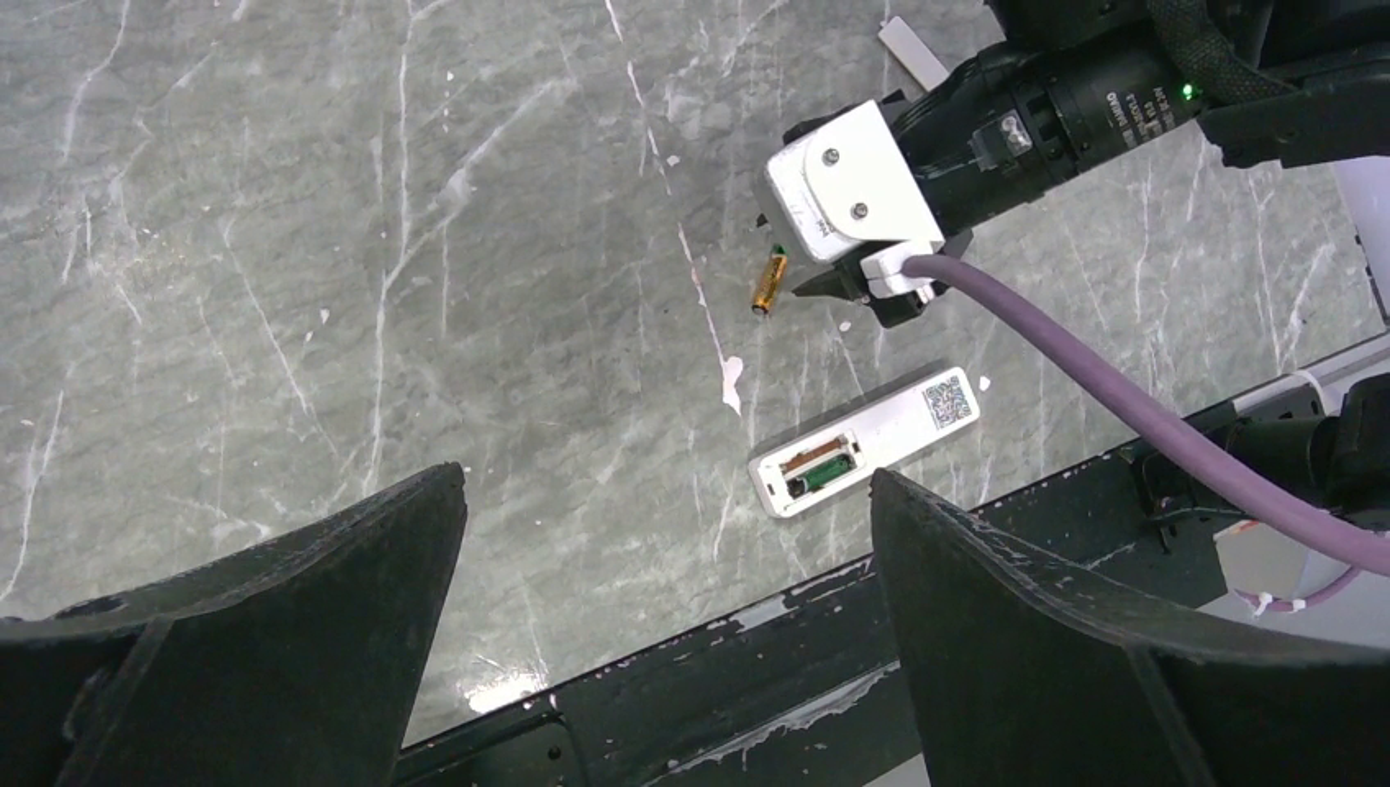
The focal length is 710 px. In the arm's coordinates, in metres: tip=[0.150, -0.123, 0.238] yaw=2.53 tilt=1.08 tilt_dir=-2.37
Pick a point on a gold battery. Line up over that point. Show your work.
Gold battery: pixel (769, 282)
Where the gripper would land: (533, 499)
Gap right in the image ≈ 0.126 m
Gap up in the image ≈ 0.126 m
Image right, in the arm's axes = (cos(yaw), sin(yaw)) = (cos(2.53), sin(2.53)) = (-0.819, 0.574)
Image up, in the arm's axes = (-sin(yaw), cos(yaw)) = (-0.574, -0.819)
Move = gap right × image right + gap up × image up = 0.126 × (-0.819, 0.574) + 0.126 × (-0.574, -0.819) = (-0.176, -0.031) m
New position = tip + move = (0.150, -0.123) + (-0.176, -0.031) = (-0.026, -0.154) m
Distance to move = √((-0.176)² + (-0.031)²) = 0.179 m
Lined up before the move (within 0.02 m)? 0.179 ≥ 0.02, so no
